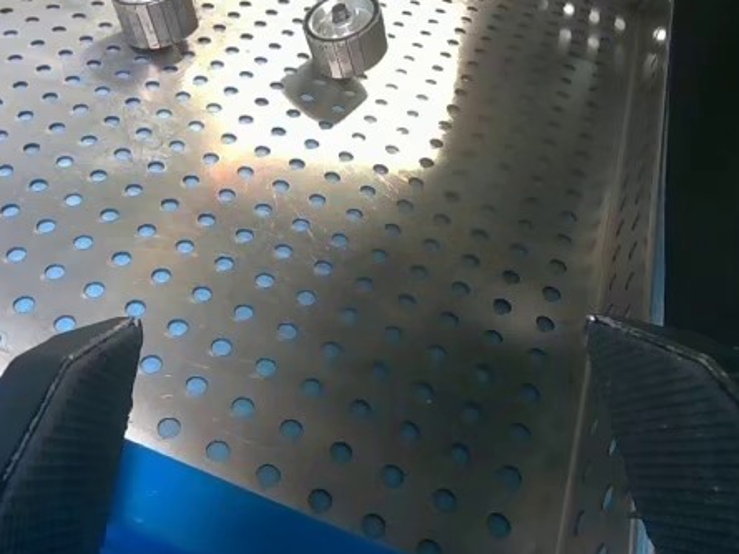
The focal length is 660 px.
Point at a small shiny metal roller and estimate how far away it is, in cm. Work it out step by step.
Pixel: (346, 24)
Opposite edges: (310, 44), (382, 25)
Span in pixels = √((382 - 310)² + (44 - 25)²) = 74 px
Real span ≈ 3.4 cm
Distance = focal length · real span / span in pixels = 660 · 3.4 / 74 = 30.3 cm
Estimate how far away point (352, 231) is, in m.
0.242
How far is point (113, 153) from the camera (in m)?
0.256
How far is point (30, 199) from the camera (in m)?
0.234
